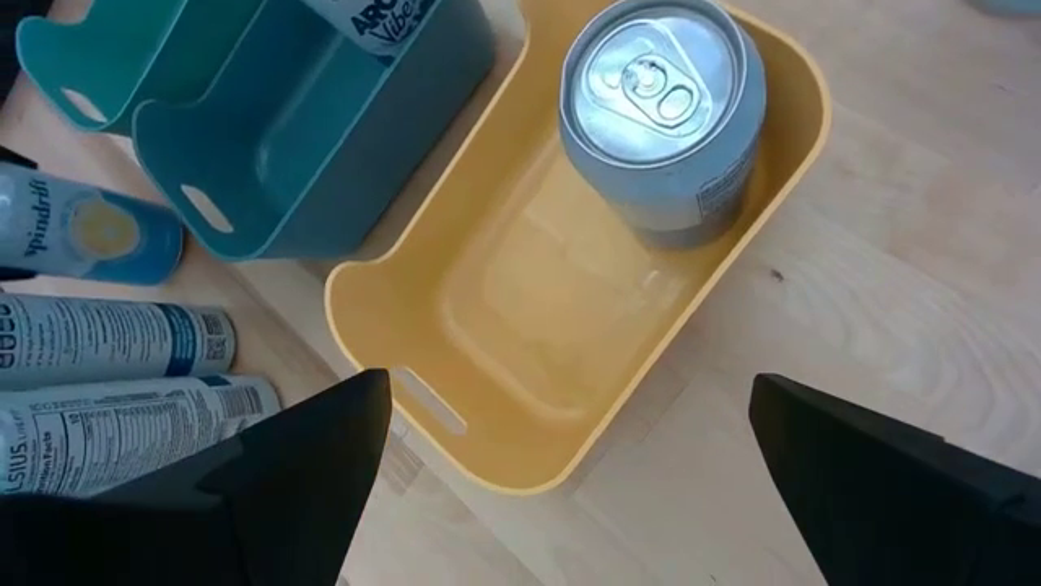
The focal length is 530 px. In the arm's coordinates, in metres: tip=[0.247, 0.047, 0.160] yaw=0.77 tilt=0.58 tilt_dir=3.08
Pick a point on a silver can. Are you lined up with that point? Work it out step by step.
Silver can: pixel (662, 83)
Spot straight below the gripper: (652, 361)
Offset right in the picture ~ 0.011 m
Offset up in the picture ~ 0.084 m
Picture right, in the arm's axes = (cos(yaw), sin(yaw)) = (cos(0.77), sin(0.77)) = (0.718, 0.696)
Picture up, in the arm's axes = (-sin(yaw), cos(yaw)) = (-0.696, 0.718)
Move = offset right * picture right + offset up * picture up = 0.011 * (0.718, 0.696) + 0.084 * (-0.696, 0.718) = (-0.051, 0.068) m
Goal = tip + move = (0.247, 0.047) + (-0.051, 0.068) = (0.196, 0.115) m
Distance to move = sqrt((-0.051)**2 + 0.068**2) = 0.085 m
Lined up (within 0.02 m)? 0.085 >= 0.02, so no
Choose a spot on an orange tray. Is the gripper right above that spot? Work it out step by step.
Orange tray: pixel (518, 310)
Spot straight below the gripper: (652, 361)
Offset right in the picture ~ -0.087 m
Offset up in the picture ~ 0.023 m
Picture right, in the arm's axes = (cos(yaw), sin(yaw)) = (cos(0.77), sin(0.77)) = (0.718, 0.696)
Picture up, in the arm's axes = (-sin(yaw), cos(yaw)) = (-0.696, 0.718)
Move = offset right * picture right + offset up * picture up = -0.087 * (0.718, 0.696) + 0.023 * (-0.696, 0.718) = (-0.078, -0.044) m
Goal = tip + move = (0.247, 0.047) + (-0.078, -0.044) = (0.169, 0.003) m
Distance to move = sqrt((-0.078)**2 + (-0.044)**2) = 0.090 m
Lined up (within 0.02 m)? 0.090 >= 0.02, so no
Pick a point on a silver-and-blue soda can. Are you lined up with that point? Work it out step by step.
Silver-and-blue soda can: pixel (85, 233)
Spot straight below the gripper: (652, 361)
Offset right in the picture ~ -0.343 m
Offset up in the picture ~ 0.070 m
Picture right, in the arm's axes = (cos(yaw), sin(yaw)) = (cos(0.77), sin(0.77)) = (0.718, 0.696)
Picture up, in the arm's axes = (-sin(yaw), cos(yaw)) = (-0.696, 0.718)
Move = offset right * picture right + offset up * picture up = -0.343 * (0.718, 0.696) + 0.070 * (-0.696, 0.718) = (-0.295, -0.188) m
Goal = tip + move = (0.247, 0.047) + (-0.295, -0.188) = (-0.048, -0.141) m
Distance to move = sqrt((-0.295)**2 + (-0.188)**2) = 0.350 m
Lined up (within 0.02 m)? 0.350 >= 0.02, so no
